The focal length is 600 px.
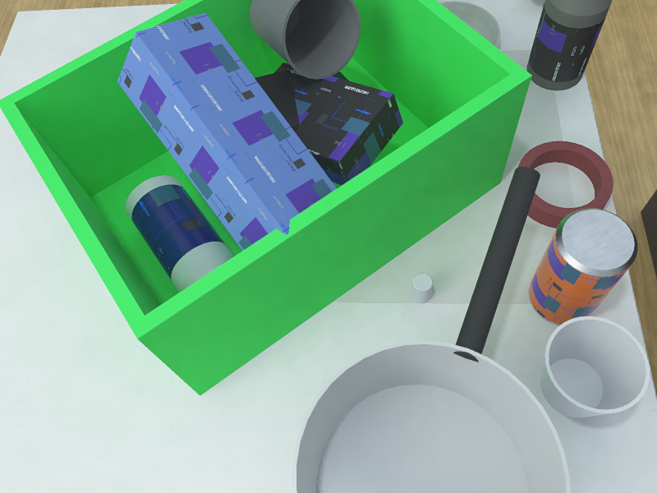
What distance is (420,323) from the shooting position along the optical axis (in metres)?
0.61

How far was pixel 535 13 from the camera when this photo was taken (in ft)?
2.63

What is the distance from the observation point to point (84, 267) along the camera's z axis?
0.68m

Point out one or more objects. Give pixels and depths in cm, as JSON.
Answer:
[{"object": "cup", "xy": [593, 368], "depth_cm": 57.2}, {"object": "cylinder", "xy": [421, 287], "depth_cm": 59.5}, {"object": "can", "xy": [581, 264], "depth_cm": 49.6}]

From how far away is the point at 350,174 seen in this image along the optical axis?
1.865 ft

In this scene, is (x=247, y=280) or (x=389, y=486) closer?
(x=247, y=280)

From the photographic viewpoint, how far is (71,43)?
0.85 m

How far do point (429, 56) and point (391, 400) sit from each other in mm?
354

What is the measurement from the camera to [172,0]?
5.984ft

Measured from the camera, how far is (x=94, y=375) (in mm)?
617

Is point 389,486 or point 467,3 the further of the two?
point 467,3

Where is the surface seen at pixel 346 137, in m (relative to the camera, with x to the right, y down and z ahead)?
(0.017, -0.101, 0.560)

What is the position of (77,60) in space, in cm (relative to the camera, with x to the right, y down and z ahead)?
(-24.7, -18.3, 59.2)

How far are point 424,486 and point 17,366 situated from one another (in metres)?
0.43

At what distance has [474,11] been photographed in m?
0.78

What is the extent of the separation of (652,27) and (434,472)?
1.53 m

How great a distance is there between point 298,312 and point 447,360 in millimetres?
161

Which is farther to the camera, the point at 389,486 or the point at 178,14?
the point at 178,14
